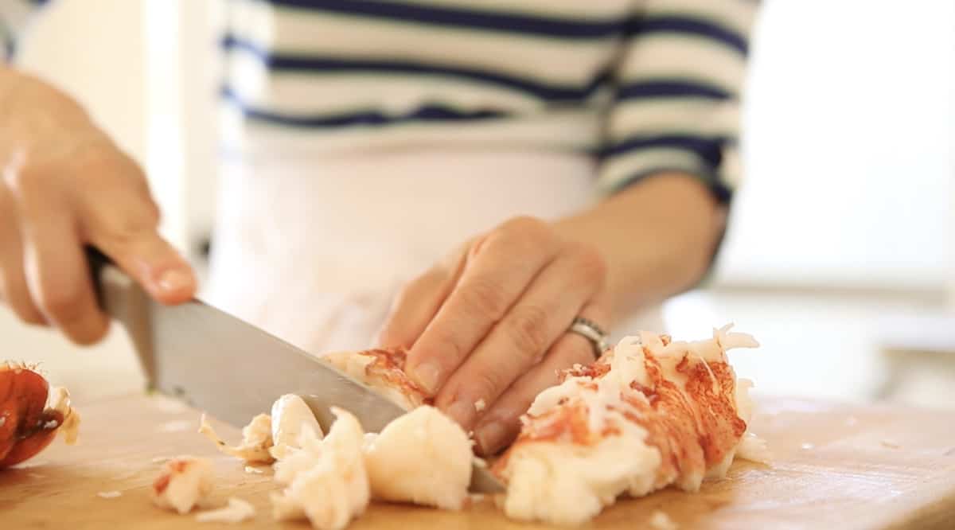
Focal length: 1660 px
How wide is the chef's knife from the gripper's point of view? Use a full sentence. A grasp on the chef's knife requires a jaw opening of about 45mm.
